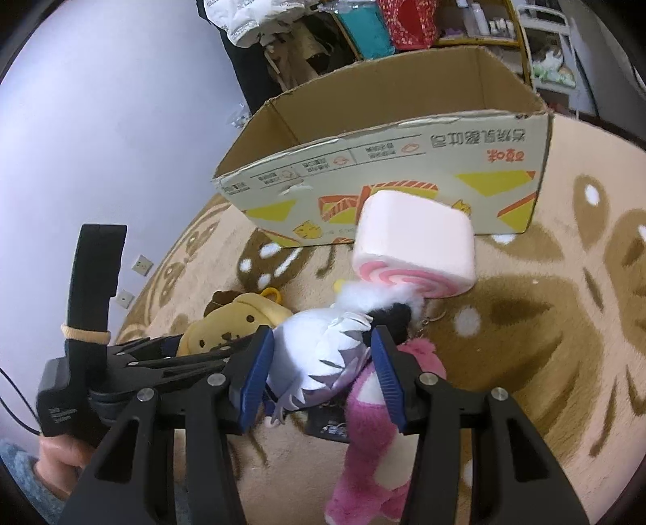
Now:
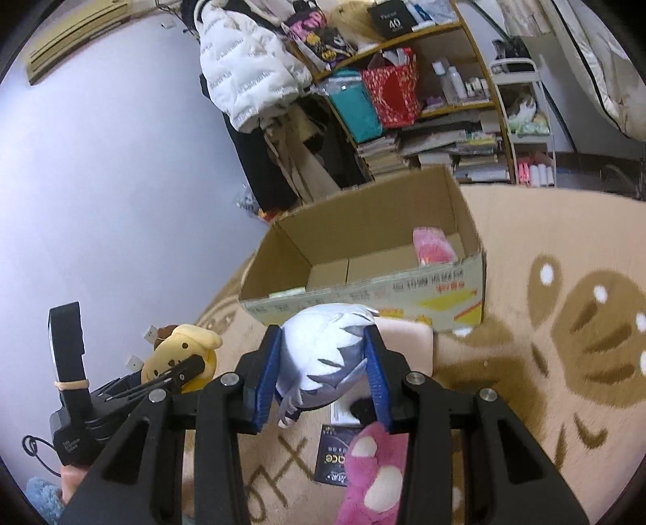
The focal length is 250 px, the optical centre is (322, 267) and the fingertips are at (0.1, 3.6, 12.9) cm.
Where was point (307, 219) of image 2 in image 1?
[307, 96]
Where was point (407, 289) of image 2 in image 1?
[450, 146]
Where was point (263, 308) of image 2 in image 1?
[244, 185]
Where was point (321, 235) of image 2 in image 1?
[323, 117]
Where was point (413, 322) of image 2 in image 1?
[449, 208]
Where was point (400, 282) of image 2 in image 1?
[442, 135]
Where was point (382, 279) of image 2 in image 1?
[417, 121]
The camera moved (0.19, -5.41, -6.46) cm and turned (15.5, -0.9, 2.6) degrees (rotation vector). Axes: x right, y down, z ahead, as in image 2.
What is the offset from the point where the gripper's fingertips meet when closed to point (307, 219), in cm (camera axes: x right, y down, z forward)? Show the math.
Match in image 1: (307, 96)
Lens distortion: too large to triangulate
Depth: about 33.8 cm
Right of the camera = (x - centre x) * depth / focal length = (307 - 322) * 33.8 / 250 = -2.0 cm
Down from the camera = (y - centre y) * depth / focal length = (219 - 267) * 33.8 / 250 = -6.5 cm
From the fingertips = (right, down, depth) - fingertips = (-2.0, -6.5, 33.8) - (0.1, 3.6, 12.9) = (-2.1, -10.1, 20.9) cm
If I closed now, would that point be between the fingertips? no
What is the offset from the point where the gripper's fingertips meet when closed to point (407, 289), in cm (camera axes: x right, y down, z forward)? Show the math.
Match in image 1: (450, 146)
Lens distortion: too large to triangulate
Depth: about 19.0 cm
Right of the camera: about 6.8 cm
Down from the camera: about 1.7 cm
From the fingertips = (right, down, depth) - fingertips = (6.8, 1.7, 19.0) - (0.1, 3.6, 12.9) = (6.7, -1.9, 6.1) cm
If I closed now, would that point be between the fingertips? no
